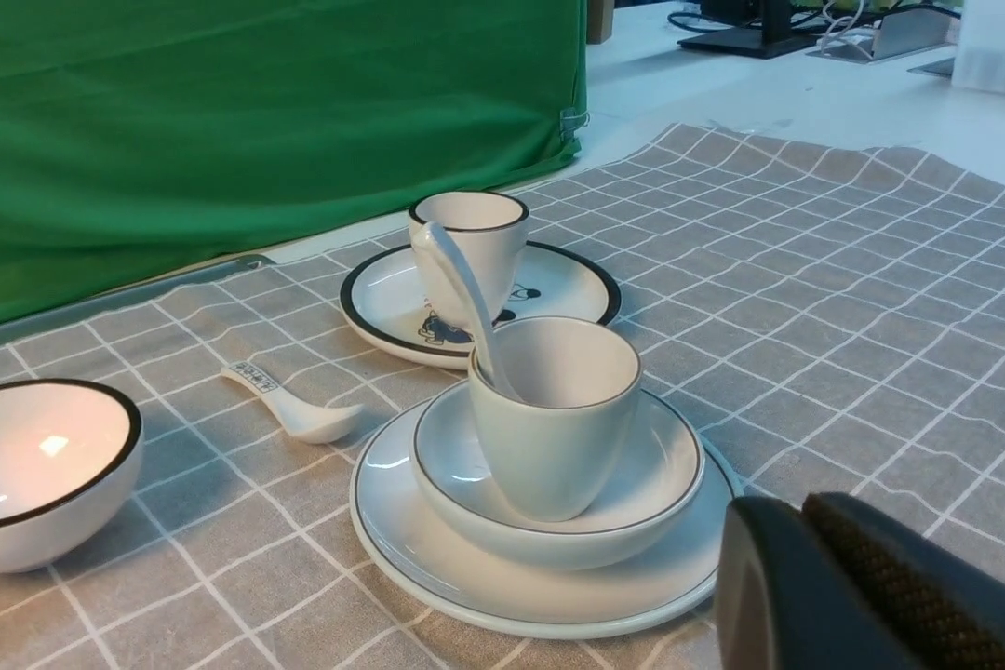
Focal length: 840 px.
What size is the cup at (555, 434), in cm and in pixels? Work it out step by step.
Physical size ~ 9.4 cm
Edges: (555, 316), (555, 521)
Size in the image = 521 - 316 = 205 px
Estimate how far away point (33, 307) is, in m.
0.591
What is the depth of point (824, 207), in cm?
77.5
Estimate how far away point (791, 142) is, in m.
0.883
